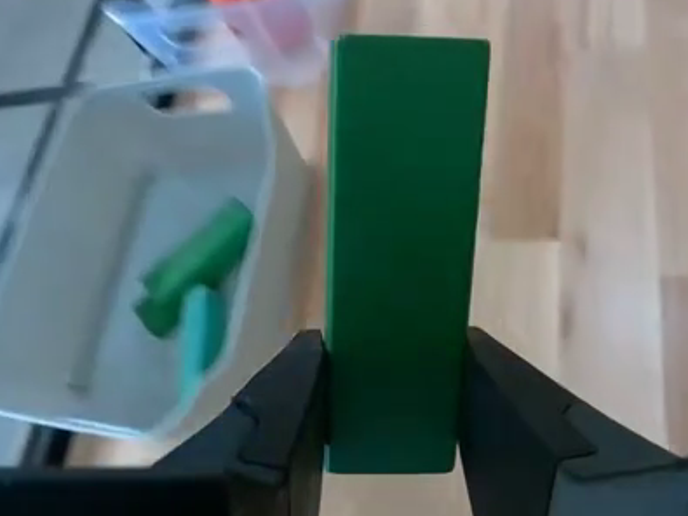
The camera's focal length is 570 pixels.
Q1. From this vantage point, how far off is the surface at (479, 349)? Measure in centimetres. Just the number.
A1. 9.4

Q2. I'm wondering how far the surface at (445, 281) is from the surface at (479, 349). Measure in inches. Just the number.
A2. 0.5

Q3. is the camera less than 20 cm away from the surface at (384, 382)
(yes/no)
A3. Yes

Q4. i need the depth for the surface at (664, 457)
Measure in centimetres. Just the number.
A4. 6.3

